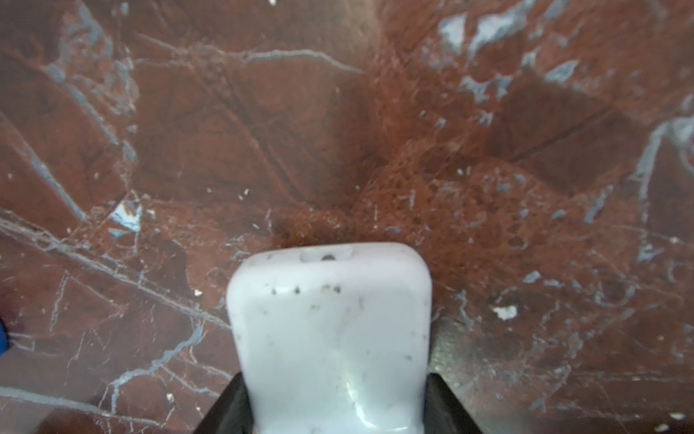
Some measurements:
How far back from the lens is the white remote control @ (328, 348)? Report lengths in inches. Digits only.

3

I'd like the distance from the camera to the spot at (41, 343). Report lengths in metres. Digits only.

0.13

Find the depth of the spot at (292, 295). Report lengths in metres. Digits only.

0.07

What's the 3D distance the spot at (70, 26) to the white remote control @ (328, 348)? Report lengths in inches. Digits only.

4

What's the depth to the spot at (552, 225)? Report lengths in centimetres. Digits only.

8

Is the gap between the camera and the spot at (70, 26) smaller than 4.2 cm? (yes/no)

No

